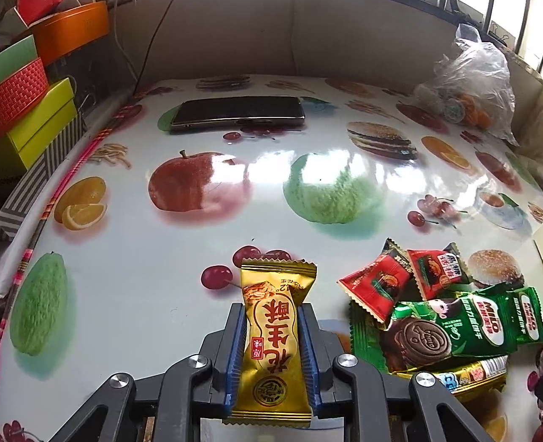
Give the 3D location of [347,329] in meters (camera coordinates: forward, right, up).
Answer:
(0.142, 0.047, -0.065)

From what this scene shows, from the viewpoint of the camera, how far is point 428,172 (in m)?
0.25

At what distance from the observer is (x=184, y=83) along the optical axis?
1.308ft

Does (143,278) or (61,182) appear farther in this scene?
(61,182)

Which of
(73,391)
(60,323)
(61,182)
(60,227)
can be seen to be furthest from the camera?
(61,182)

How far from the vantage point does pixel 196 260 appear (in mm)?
171

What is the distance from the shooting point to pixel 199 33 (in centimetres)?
37.3

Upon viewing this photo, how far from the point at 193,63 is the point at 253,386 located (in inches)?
19.96

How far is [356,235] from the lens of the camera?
19.0cm

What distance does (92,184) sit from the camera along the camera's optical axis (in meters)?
0.22

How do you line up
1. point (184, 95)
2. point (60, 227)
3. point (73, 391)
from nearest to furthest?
1. point (73, 391)
2. point (60, 227)
3. point (184, 95)

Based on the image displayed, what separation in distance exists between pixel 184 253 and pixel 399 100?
1.457 ft

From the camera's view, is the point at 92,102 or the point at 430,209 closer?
the point at 430,209

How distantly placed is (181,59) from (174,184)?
33.7cm

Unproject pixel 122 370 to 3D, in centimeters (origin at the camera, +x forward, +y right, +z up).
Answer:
(11.8, -9.0, -8.7)

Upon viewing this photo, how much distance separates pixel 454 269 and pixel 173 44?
20.83 inches

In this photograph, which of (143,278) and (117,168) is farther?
(117,168)

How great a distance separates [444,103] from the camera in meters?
0.36

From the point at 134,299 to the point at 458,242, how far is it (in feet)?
0.87

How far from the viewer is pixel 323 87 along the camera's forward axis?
39.1 cm

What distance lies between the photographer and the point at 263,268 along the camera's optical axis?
0.421 feet

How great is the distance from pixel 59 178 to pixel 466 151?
56.3 centimetres

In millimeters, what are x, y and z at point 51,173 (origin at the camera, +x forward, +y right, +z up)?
(247, -288, 72)
